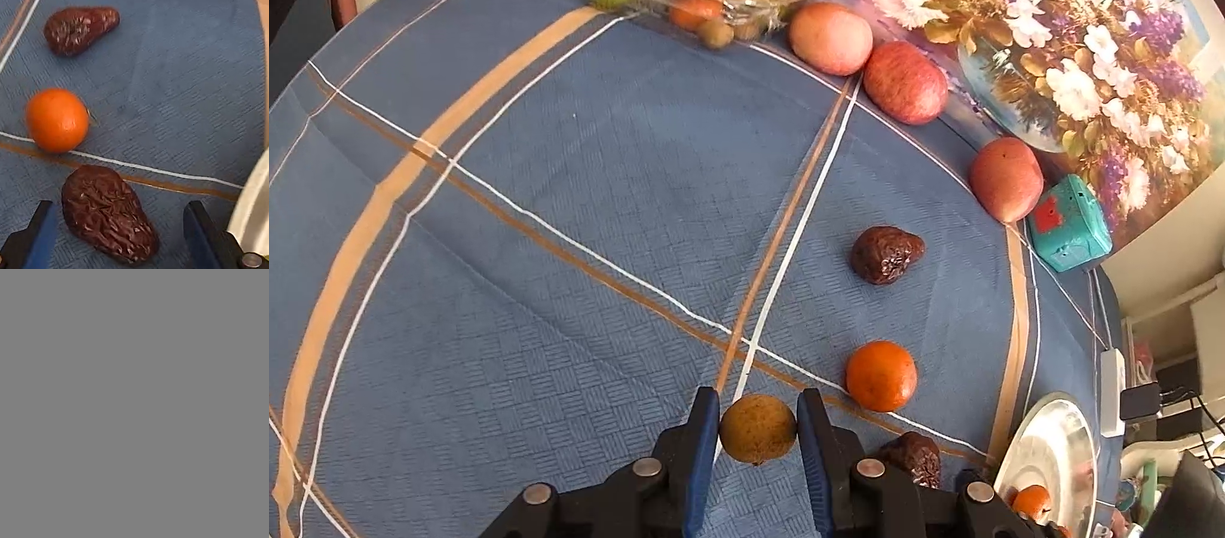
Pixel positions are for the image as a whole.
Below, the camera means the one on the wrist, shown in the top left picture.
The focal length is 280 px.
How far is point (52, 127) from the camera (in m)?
0.143
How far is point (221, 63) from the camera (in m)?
0.183
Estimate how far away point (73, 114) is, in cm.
14.5
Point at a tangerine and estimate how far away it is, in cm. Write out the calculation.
Position in the image: (56, 119)
Edges: (35, 94), (77, 146)
Span in the image = √((77 - 35)² + (146 - 94)²) = 67 px
True span ≈ 3.7 cm
Depth = focal length × true span / span in the image = 280 × 3.7 / 67 = 15.5 cm
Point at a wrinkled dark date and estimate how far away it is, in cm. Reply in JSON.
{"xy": [108, 213], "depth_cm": 12.2}
